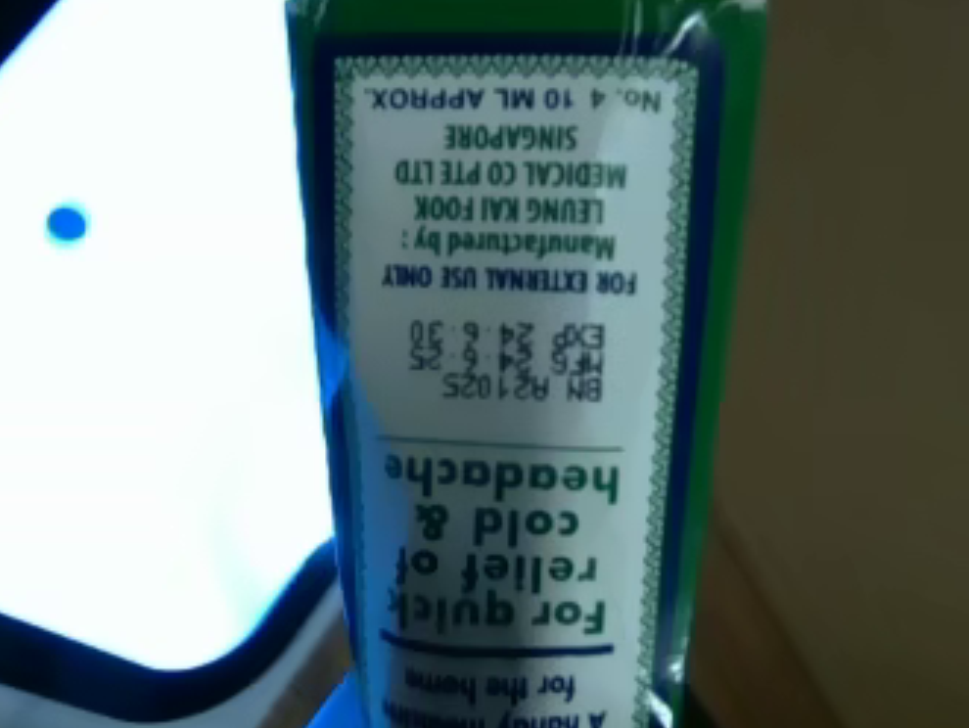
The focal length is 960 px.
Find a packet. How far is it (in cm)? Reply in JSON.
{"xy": [527, 113], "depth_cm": 5.8}
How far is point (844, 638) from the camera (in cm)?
43.2
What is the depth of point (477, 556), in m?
0.06
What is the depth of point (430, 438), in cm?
6.3
